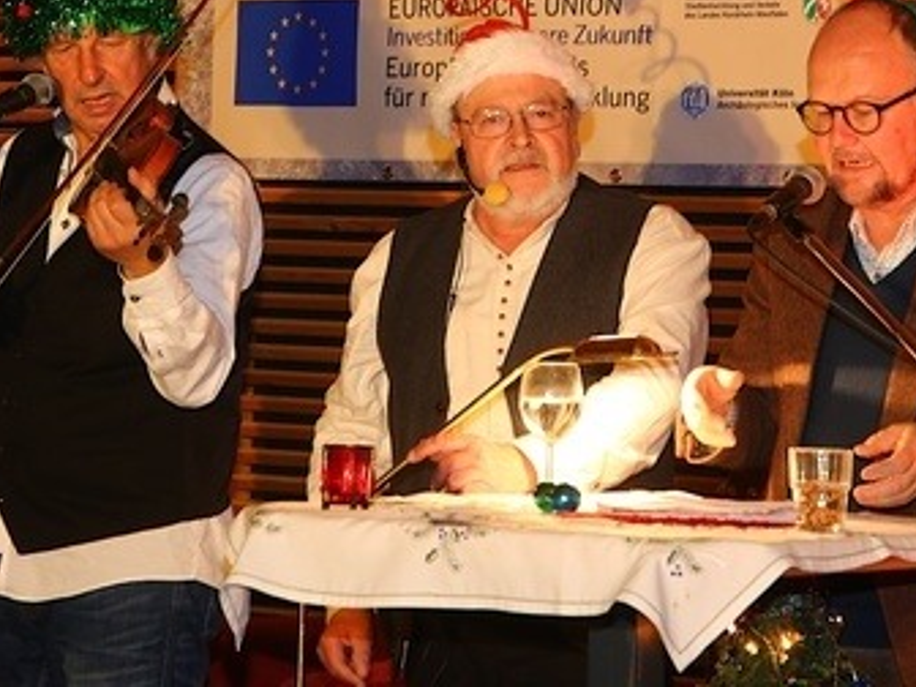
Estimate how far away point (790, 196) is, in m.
4.340
